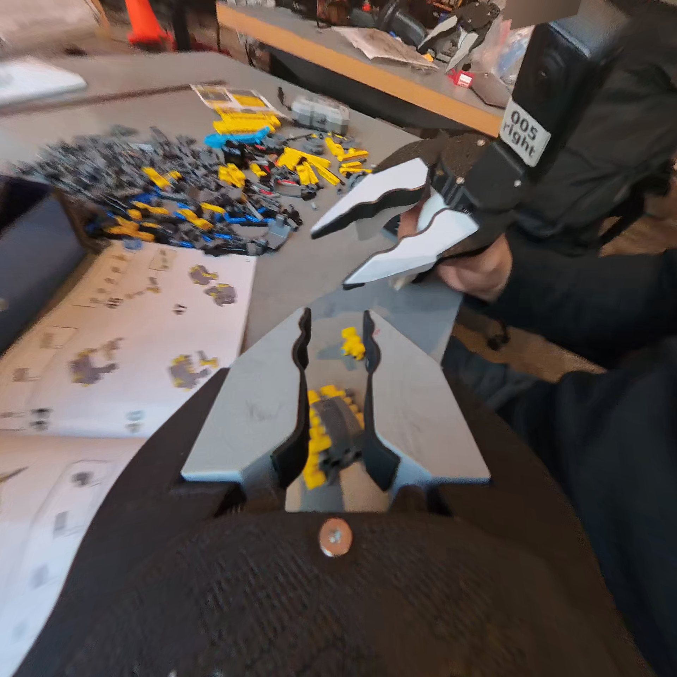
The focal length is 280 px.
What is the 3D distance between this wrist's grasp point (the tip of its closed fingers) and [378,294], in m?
0.150

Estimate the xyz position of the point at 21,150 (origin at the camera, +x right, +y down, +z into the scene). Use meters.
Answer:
(-0.344, -0.205, 0.309)

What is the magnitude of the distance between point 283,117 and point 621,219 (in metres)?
1.176

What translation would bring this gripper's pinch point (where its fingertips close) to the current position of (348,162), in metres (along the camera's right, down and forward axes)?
(0.017, -0.271, 0.310)

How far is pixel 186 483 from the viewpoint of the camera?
0.204ft

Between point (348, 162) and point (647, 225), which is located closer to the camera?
point (348, 162)

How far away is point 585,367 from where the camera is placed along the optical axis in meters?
1.284

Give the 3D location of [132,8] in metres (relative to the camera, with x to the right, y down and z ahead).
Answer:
(-1.676, -2.687, 2.314)

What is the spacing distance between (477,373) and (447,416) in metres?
0.331

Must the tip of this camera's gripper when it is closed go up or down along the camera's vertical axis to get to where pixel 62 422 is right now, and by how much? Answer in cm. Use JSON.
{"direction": "down", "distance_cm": 6.2}

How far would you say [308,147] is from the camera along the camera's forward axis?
1.488 feet

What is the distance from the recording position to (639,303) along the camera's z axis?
28.3 centimetres

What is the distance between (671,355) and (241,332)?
321 mm

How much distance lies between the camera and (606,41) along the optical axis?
13.0 centimetres

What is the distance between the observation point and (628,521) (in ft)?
0.526

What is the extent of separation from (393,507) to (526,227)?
1.122 metres

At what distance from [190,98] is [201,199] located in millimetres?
338

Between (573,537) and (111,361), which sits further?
(111,361)

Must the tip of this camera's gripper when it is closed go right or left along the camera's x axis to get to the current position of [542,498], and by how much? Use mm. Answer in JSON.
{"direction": "right", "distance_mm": 43}

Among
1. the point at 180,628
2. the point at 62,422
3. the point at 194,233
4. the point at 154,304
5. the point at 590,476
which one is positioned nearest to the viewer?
the point at 180,628

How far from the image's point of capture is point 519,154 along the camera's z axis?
0.681ft

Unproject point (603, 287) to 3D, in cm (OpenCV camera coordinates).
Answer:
(26.7, -5.1, 28.7)

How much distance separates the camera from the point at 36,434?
0.157 m

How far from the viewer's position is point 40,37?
1.077ft

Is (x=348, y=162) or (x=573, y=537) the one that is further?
(x=348, y=162)

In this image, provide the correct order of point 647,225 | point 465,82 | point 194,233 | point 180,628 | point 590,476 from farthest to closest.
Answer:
point 647,225 > point 465,82 > point 194,233 > point 590,476 > point 180,628

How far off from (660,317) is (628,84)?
95.1 centimetres
